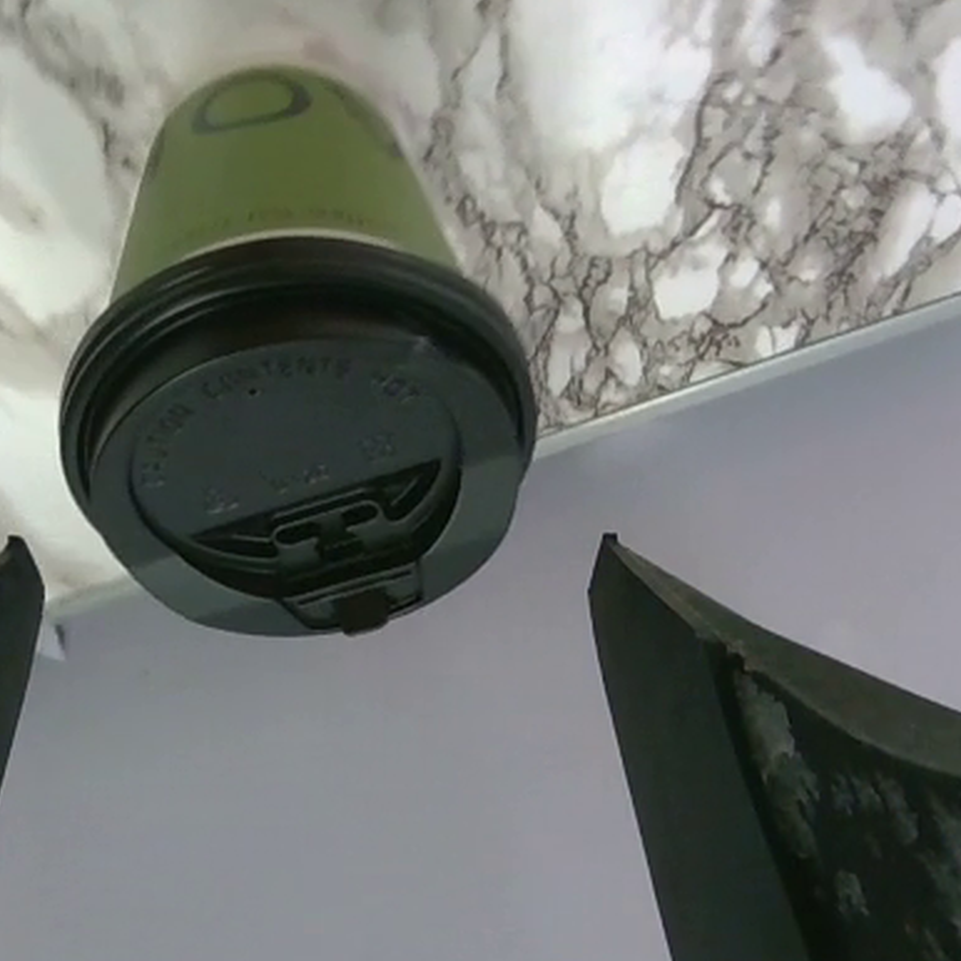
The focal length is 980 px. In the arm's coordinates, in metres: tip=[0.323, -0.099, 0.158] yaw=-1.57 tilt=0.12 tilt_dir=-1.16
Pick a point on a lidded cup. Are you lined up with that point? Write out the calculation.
Lidded cup: at (290, 424)
Going straight down, the gripper lands at: (294, 434)
Offset right in the picture ~ -0.001 m
Offset up in the picture ~ 0.003 m
Picture right, in the arm's axes = (cos(yaw), sin(yaw)) = (cos(-1.57), sin(-1.57)) = (0.001, -1.000)
Picture up, in the arm's axes = (-sin(yaw), cos(yaw)) = (1.000, 0.001)
Move = offset right * picture right + offset up * picture up = -0.001 * (0.001, -1.000) + 0.003 * (1.000, 0.001) = (0.003, 0.001) m
Goal = tip + move = (0.323, -0.099) + (0.003, 0.001) = (0.326, -0.098) m
Distance to move = sqrt(0.003**2 + 0.001**2) = 0.003 m
Lined up (within 0.02 m)? 0.003 < 0.02, so yes
